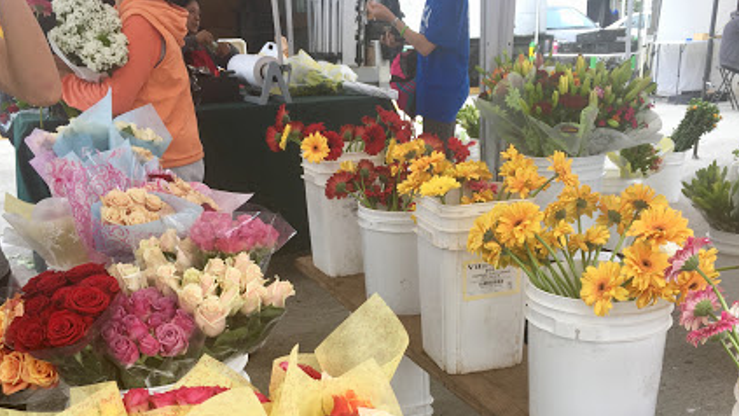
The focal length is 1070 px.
1. how wide the white plastic bucket located at (465, 294) is?
1: 0.39 meters
2: 0.24 meters
3: 1.04 meters
4: 0.64 meters
2
2. How long is the white plastic bucket located at (465, 294), as best you can tell?
1: 0.23 meters
2: 0.07 meters
3: 0.41 meters
4: 0.13 meters
3
3. Please compute the straight-line distance between the white baby's breath bouquet located at (88, 35) and the white plastic bucket located at (465, 294).
1: 0.76 meters
2: 1.53 meters
2
4. For this image, determine the depth of the white plastic bucket located at (465, 294).
1: 2.43 meters
2: 4.52 meters
1
